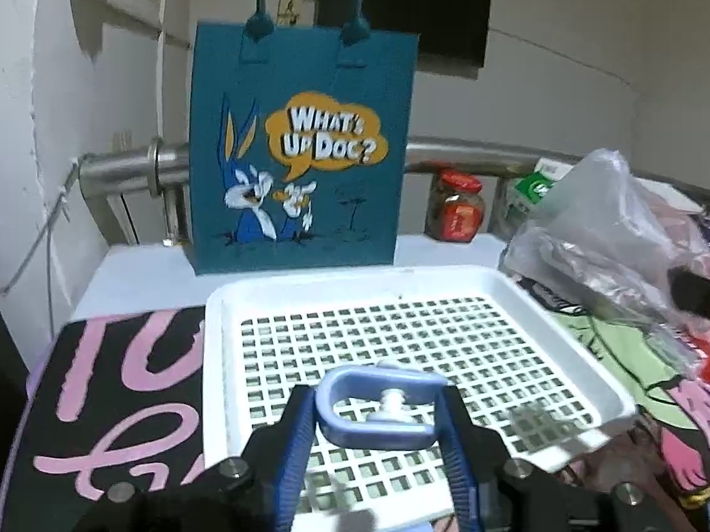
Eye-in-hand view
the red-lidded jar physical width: 8.6 centimeters
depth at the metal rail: 42.3 centimeters
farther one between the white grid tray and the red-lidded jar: The red-lidded jar
